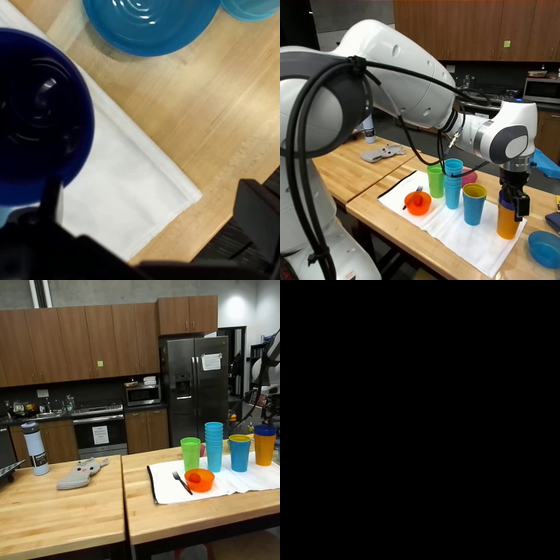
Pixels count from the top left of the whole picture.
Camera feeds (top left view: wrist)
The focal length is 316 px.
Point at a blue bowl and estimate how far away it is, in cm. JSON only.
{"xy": [149, 30], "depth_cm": 31.2}
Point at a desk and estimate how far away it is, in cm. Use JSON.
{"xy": [184, 94], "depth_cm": 33.1}
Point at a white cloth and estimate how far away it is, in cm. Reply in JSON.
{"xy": [127, 185], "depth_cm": 35.5}
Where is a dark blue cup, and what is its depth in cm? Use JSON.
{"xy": [2, 77], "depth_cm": 26.1}
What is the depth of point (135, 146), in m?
0.343
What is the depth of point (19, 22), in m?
0.306
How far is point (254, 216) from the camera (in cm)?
14.1
